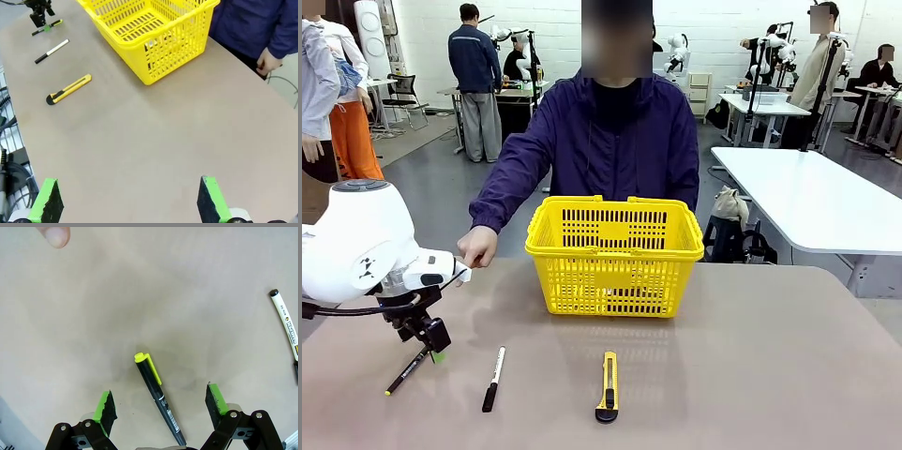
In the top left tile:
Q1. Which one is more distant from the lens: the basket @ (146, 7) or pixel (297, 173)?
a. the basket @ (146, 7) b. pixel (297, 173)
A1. a.

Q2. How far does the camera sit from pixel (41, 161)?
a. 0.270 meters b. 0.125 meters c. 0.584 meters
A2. c.

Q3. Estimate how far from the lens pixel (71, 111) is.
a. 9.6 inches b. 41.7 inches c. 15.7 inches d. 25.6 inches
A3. d.

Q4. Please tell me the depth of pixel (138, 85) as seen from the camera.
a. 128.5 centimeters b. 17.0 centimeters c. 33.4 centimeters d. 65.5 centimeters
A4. d.

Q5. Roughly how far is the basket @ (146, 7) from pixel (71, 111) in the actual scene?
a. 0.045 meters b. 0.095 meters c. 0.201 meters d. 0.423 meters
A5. d.

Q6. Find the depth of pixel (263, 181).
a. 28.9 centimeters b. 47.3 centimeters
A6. b.

